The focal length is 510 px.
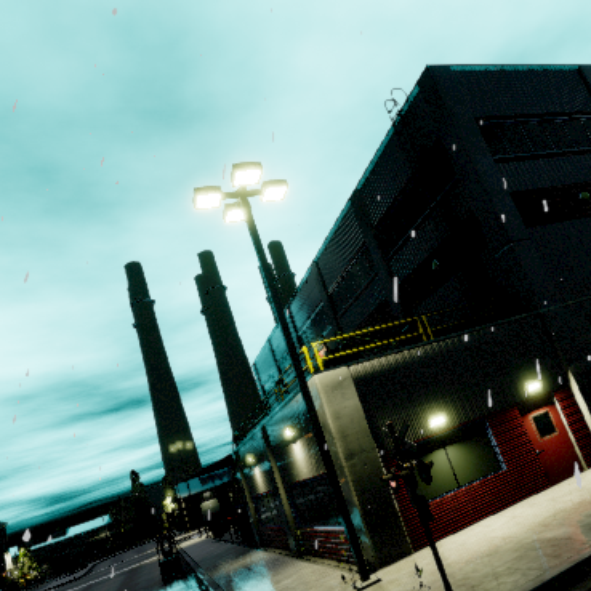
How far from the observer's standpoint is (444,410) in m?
13.8

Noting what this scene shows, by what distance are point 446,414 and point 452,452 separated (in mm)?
1047

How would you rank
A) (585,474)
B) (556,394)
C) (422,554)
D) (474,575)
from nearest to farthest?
(474,575), (422,554), (585,474), (556,394)

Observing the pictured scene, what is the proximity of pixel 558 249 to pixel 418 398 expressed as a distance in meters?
8.17

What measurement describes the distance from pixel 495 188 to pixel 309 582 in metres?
13.7

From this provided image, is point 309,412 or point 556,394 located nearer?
point 309,412

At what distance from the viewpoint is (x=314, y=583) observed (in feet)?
41.9

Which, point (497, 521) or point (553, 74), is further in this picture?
point (553, 74)

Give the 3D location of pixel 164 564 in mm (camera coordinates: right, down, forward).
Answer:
(-6649, 14065, 27121)

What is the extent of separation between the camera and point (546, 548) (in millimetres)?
8478

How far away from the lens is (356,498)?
12114 millimetres

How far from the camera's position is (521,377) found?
14.8 meters

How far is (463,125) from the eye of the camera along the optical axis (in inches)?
713

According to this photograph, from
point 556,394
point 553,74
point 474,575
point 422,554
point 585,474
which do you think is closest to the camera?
point 474,575

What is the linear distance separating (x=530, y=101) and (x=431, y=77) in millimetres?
4576

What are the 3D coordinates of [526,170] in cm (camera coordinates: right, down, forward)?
(864, -463, 1834)

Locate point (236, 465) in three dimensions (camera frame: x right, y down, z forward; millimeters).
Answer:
(-2989, 9129, 27610)

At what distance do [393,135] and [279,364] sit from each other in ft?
92.6

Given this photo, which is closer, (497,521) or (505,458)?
(497,521)

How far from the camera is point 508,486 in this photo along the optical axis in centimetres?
1331

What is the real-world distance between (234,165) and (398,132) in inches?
455

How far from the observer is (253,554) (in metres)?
23.3

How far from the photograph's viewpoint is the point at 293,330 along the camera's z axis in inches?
1568
